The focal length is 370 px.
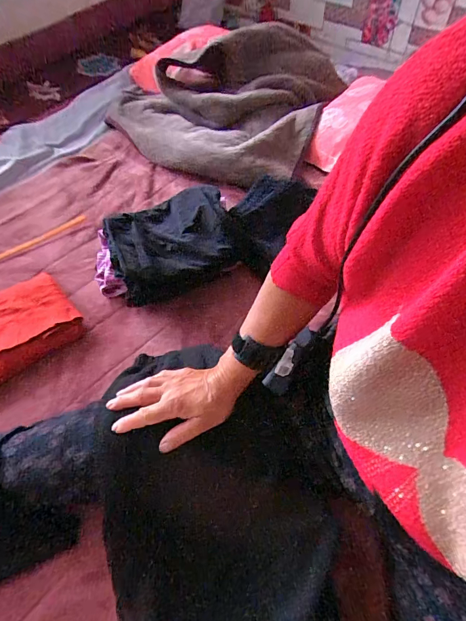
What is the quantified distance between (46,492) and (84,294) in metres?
0.398

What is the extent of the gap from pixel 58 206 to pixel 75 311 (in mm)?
345

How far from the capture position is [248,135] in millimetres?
992

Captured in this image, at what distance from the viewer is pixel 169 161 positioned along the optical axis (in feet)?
3.126

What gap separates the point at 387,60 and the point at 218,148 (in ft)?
2.234

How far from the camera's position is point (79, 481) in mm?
514

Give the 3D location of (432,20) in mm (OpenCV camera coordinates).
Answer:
(562, -814, 1034)

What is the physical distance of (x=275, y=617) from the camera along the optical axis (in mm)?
418

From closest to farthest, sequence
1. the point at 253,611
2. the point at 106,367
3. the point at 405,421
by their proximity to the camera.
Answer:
the point at 405,421 → the point at 253,611 → the point at 106,367

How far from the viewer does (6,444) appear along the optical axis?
1.733 feet

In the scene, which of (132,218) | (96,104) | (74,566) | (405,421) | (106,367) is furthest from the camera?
(96,104)

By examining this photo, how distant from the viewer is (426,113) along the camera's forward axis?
216 millimetres

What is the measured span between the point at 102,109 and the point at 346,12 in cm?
81.2

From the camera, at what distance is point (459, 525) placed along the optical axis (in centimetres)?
30.3

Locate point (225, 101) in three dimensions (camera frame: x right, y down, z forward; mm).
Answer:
(-20, -557, 980)

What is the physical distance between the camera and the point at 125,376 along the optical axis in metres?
0.595

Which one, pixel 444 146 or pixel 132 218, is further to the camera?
pixel 132 218

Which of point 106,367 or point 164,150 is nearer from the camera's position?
point 106,367

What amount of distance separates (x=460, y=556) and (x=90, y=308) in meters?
0.690

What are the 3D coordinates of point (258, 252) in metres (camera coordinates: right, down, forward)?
(0.052, -0.118, 0.750)

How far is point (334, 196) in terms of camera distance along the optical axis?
0.321 m

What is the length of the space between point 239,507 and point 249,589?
0.280ft

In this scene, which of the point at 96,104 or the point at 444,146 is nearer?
the point at 444,146
